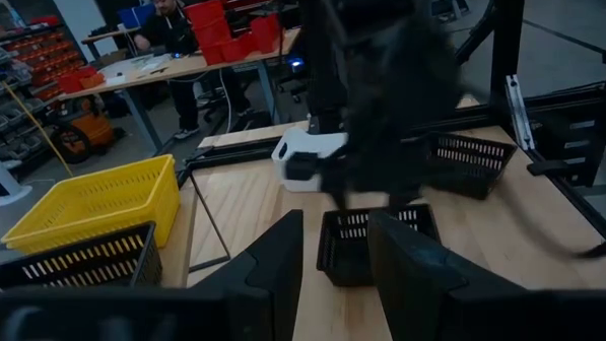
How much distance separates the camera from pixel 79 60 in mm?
4790

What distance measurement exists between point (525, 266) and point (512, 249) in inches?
1.21

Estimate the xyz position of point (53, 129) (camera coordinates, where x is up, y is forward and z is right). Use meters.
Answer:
(0.476, 3.829, -2.887)

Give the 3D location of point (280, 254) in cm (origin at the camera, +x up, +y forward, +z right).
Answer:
(-1.8, 7.2, -0.5)

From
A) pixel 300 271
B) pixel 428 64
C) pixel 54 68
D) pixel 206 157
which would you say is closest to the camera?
pixel 300 271

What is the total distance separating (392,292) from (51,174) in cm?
460.4

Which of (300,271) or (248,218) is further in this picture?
(248,218)

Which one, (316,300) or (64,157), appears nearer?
(316,300)

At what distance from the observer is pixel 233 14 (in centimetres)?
267.1

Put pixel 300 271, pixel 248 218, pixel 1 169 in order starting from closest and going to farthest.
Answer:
pixel 300 271, pixel 248 218, pixel 1 169

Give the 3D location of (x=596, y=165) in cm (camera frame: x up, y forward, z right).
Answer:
(1.0, 71.8, 66.3)

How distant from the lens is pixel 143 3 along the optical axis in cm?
501.4

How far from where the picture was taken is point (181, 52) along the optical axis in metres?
3.172

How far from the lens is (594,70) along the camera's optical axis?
2583 millimetres

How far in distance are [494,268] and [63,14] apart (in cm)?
609.5

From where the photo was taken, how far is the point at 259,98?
3719mm

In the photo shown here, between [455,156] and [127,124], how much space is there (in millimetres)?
4585

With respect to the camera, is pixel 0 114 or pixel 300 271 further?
pixel 0 114

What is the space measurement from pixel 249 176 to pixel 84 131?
12.144 feet

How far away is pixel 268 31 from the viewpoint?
8.032ft

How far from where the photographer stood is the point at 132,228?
1.034 feet

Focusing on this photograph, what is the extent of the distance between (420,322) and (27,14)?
20.347 ft

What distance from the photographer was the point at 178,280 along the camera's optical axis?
1.046 feet
